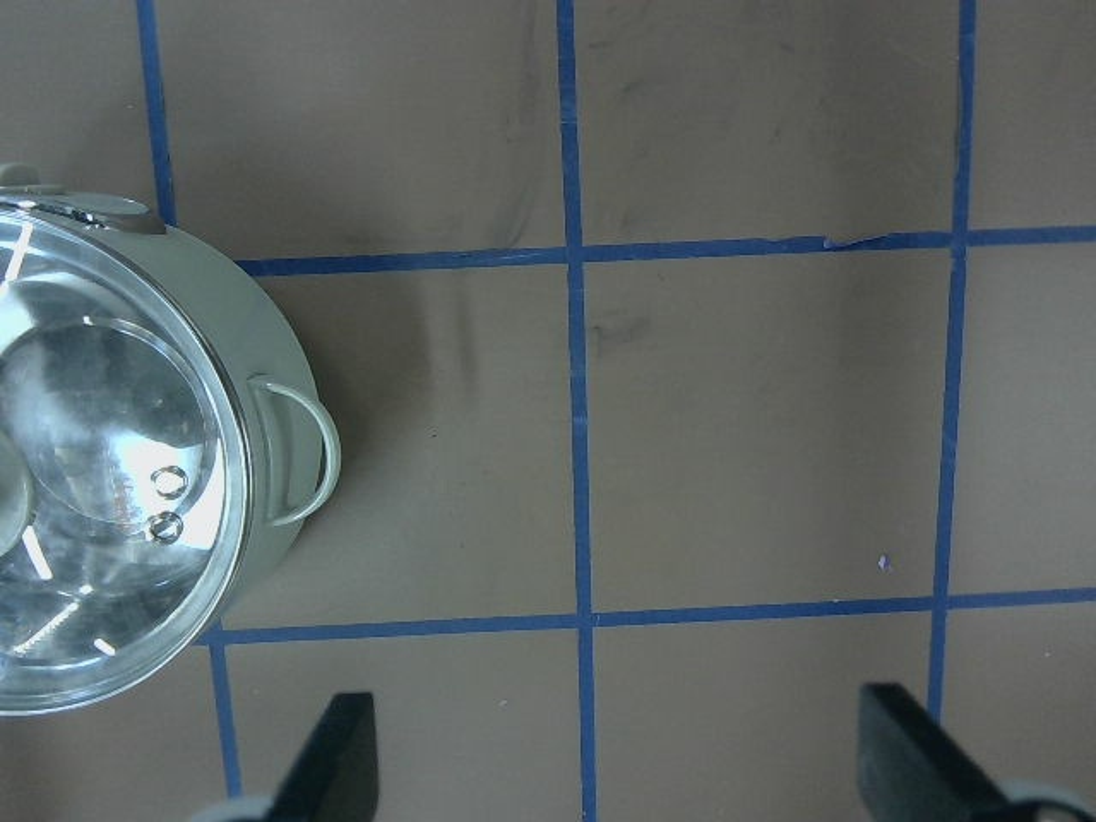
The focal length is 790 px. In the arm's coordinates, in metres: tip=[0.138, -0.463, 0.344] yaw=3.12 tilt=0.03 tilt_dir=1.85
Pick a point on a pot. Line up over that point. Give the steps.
Pot: at (168, 437)
Spot straight below the gripper: (566, 433)
Gap right in the image ≈ -0.222 m
Gap up in the image ≈ 0.012 m
Image right, in the arm's axes = (cos(yaw), sin(yaw)) = (cos(3.12), sin(3.12)) = (-1.000, 0.022)
Image up, in the arm's axes = (-sin(yaw), cos(yaw)) = (-0.022, -1.000)
Move = gap right × image right + gap up × image up = -0.222 × (-1.000, 0.022) + 0.012 × (-0.022, -1.000) = (0.222, -0.017) m
Target = tip + move = (0.138, -0.463) + (0.222, -0.017) = (0.360, -0.480) m
Length of the move = √(0.222² + (-0.017)²) = 0.223 m
Lined up before the move (within 0.02 m)? 0.223 ≥ 0.02, so no
